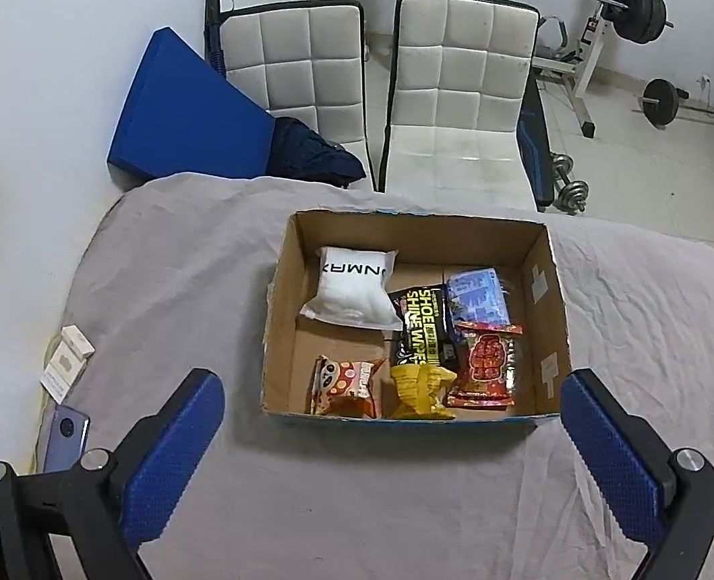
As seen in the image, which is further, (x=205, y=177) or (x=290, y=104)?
(x=290, y=104)

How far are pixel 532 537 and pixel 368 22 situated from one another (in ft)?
7.605

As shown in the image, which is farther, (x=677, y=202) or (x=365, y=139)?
(x=677, y=202)

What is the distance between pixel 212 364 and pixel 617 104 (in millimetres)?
2533

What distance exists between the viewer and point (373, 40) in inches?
80.56

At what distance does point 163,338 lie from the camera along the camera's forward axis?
54.2cm

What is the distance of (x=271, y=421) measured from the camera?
500 mm

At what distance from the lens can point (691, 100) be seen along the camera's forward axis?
192.1 centimetres

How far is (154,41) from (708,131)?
311.4 cm

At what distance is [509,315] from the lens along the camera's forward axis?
560 mm

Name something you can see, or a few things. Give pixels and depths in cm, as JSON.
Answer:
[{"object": "blue packet", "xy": [477, 296], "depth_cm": 53.5}]

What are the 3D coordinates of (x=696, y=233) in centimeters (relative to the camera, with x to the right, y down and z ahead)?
(163.5, -23.6, 150.2)

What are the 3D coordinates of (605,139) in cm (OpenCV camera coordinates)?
(130.0, -77.2, 178.7)

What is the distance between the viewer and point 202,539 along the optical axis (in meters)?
0.425

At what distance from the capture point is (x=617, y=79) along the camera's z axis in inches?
78.04

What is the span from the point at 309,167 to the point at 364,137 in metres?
0.225

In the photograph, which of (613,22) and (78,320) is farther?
(613,22)

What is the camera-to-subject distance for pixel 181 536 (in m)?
0.425
